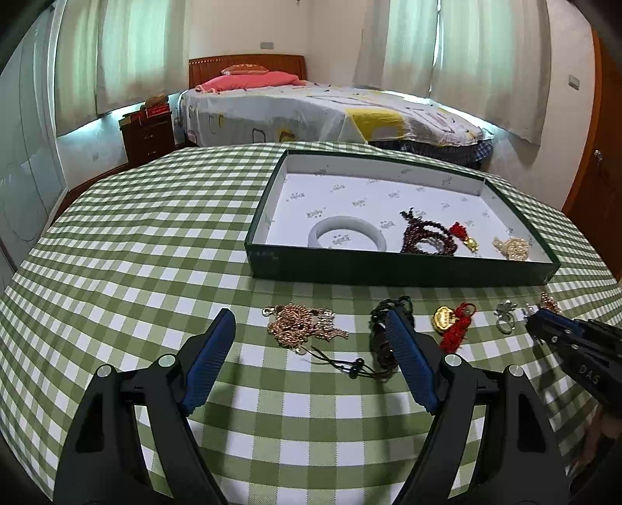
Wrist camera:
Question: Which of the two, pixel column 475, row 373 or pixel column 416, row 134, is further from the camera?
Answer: Pixel column 416, row 134

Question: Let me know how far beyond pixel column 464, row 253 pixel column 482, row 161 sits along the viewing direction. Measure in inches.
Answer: Around 44 inches

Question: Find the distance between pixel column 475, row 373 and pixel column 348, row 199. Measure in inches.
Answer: Around 10 inches

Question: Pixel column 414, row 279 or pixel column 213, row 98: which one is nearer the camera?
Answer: Pixel column 414, row 279

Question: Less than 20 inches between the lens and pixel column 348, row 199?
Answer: Yes

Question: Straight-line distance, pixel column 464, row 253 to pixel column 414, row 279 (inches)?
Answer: Around 4 inches

